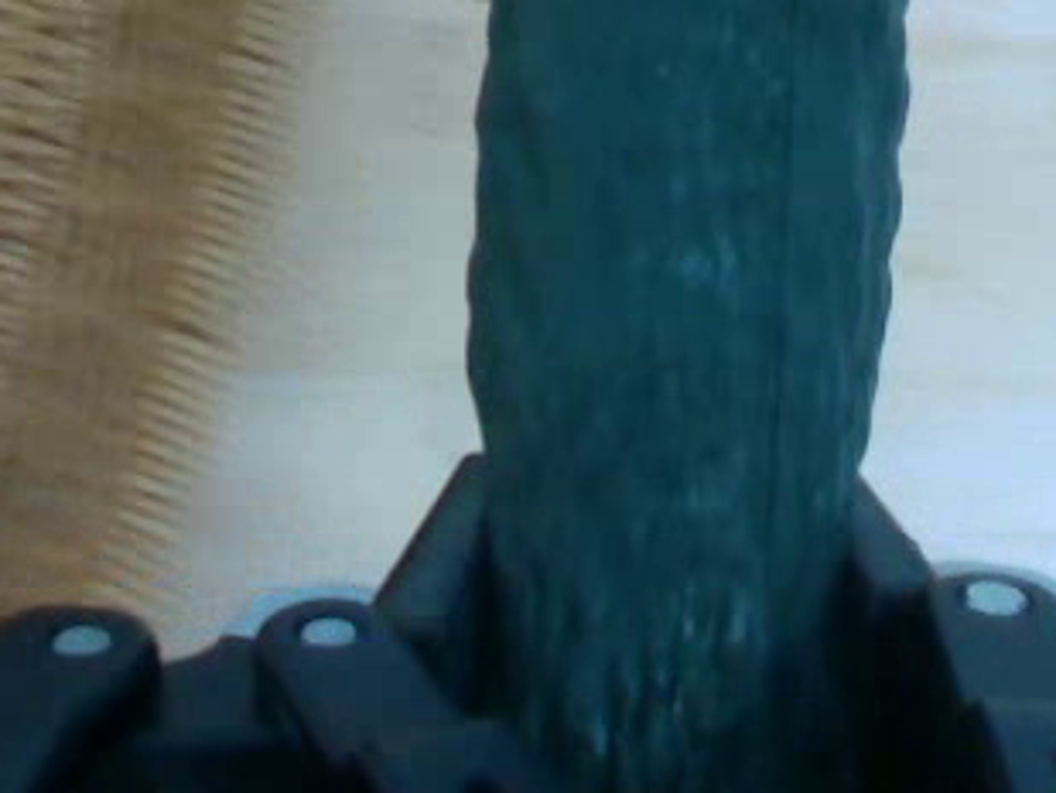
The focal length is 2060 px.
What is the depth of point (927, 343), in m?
0.371
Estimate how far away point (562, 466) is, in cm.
16.2
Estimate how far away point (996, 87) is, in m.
0.383
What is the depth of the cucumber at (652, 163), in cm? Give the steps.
Actual size ≈ 3.4 cm
Endpoints: (479, 148), (901, 186)
Apparent size = √((901 - 479)² + (186 - 148)²) = 424 px
Depth = focal length × actual size / apparent size = 2060 × 3.4 / 424 = 16.5 cm
